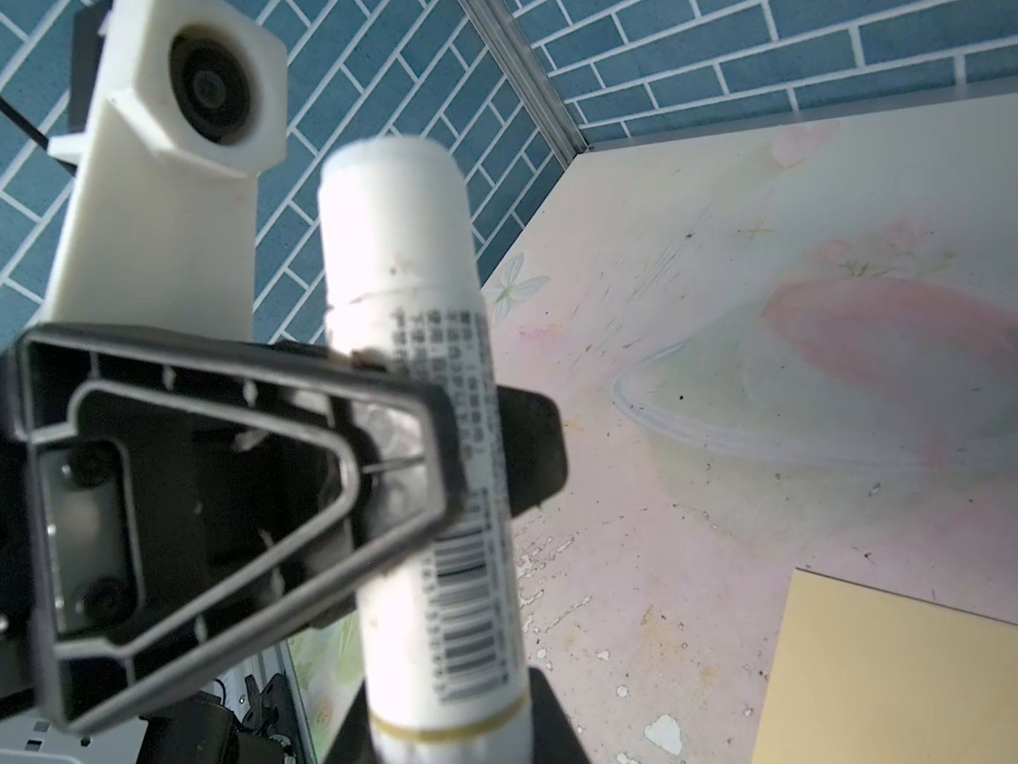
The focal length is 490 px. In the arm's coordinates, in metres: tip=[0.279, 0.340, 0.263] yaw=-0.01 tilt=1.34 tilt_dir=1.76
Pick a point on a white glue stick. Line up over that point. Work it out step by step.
White glue stick: at (438, 609)
Going straight down, the gripper lands at: (442, 694)
Error right in the image ≈ 0.025 m
Error up in the image ≈ -0.003 m
Image right, in the arm's axes = (cos(yaw), sin(yaw)) = (cos(-0.01), sin(-0.01)) = (1.000, -0.010)
Image up, in the arm's axes = (-sin(yaw), cos(yaw)) = (0.010, 1.000)
Move = error right × image right + error up × image up = 0.025 × (1.000, -0.010) + (-0.003) × (0.010, 1.000) = (0.025, -0.003) m
New position = tip + move = (0.279, 0.340) + (0.025, -0.003) = (0.304, 0.337) m
Length of the move = √(0.025² + (-0.003)²) = 0.025 m
Already lined up (within 0.02 m)? 0.025 ≥ 0.02, so no
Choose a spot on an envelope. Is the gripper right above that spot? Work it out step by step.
Envelope: at (940, 718)
Going straight down, the gripper lands at: (442, 694)
Error right in the image ≈ 0.079 m
Error up in the image ≈ 0.034 m (measured in the arm's xy plane; from this camera angle, the point appears below the landing spot)
Image right, in the arm's axes = (cos(yaw), sin(yaw)) = (cos(-0.01), sin(-0.01)) = (1.000, -0.010)
Image up, in the arm's axes = (-sin(yaw), cos(yaw)) = (0.010, 1.000)
Move = error right × image right + error up × image up = 0.079 × (1.000, -0.010) + 0.034 × (0.010, 1.000) = (0.079, 0.033) m
New position = tip + move = (0.279, 0.340) + (0.079, 0.033) = (0.358, 0.373) m
Length of the move = √(0.079² + 0.033²) = 0.086 m
Lined up (within 0.02 m)? 0.086 ≥ 0.02, so no
